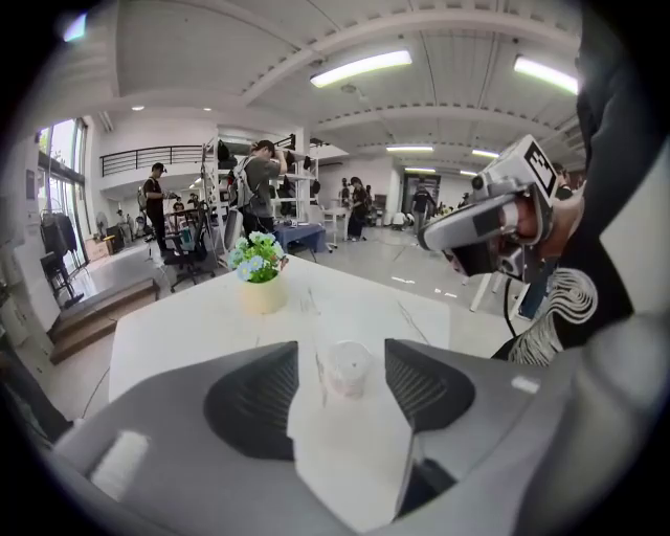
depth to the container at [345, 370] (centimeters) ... 17.4
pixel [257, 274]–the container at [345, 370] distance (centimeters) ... 26.2
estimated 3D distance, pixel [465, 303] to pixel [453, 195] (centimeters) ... 566.4
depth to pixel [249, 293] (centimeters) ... 33.9
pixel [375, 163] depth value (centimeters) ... 499.9
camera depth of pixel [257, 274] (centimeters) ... 32.3
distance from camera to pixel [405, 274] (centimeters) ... 230.6
